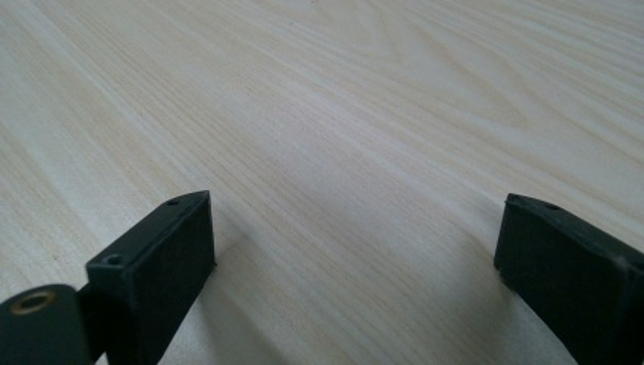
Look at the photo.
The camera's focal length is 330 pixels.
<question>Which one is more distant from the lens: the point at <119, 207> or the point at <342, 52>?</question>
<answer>the point at <342, 52></answer>
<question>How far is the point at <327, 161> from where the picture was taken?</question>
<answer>around 4.5 in</answer>
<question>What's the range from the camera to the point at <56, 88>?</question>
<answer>around 5.2 in</answer>
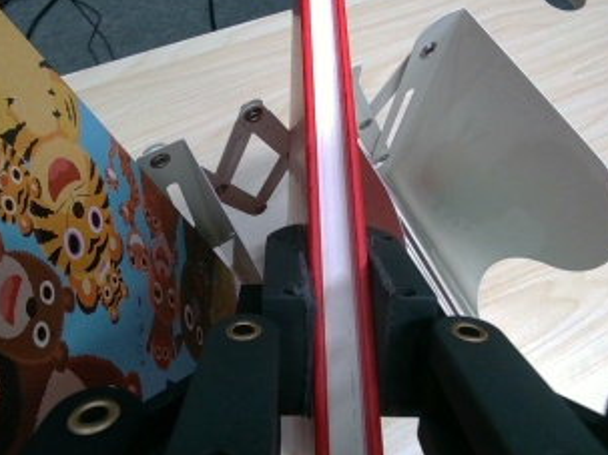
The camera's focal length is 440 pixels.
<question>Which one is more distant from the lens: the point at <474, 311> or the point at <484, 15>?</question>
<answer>the point at <484, 15></answer>
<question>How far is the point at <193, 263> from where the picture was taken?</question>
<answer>around 8.8 in</answer>
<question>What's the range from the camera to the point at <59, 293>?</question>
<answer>around 4.1 in</answer>
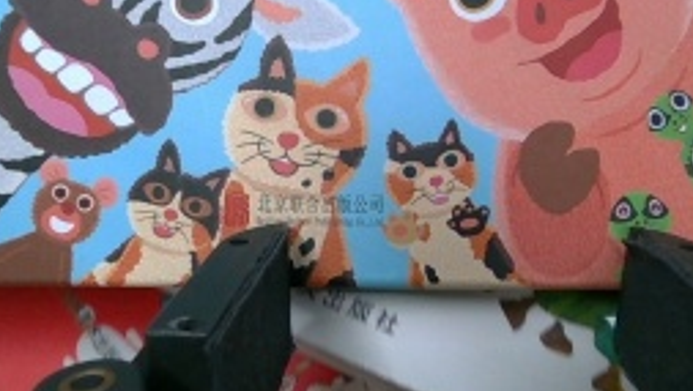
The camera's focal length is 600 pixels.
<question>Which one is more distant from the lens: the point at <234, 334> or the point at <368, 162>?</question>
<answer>the point at <368, 162></answer>
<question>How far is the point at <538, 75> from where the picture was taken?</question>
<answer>around 3.5 in</answer>
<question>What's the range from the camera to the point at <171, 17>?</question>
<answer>around 3.8 in</answer>
